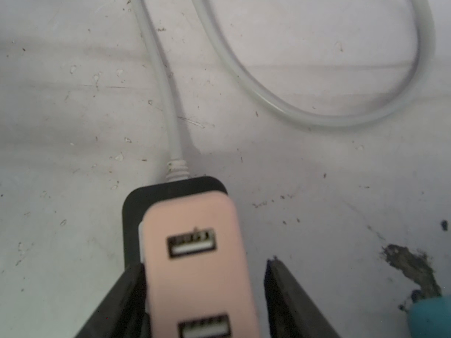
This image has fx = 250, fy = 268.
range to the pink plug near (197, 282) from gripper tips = 3.7 cm
